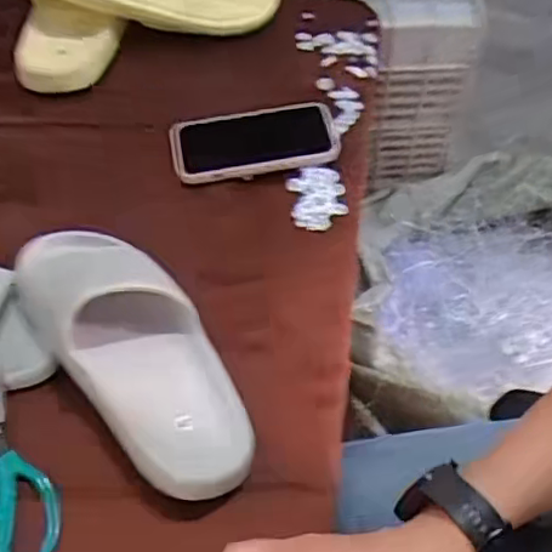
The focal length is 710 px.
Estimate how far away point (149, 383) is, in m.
0.496
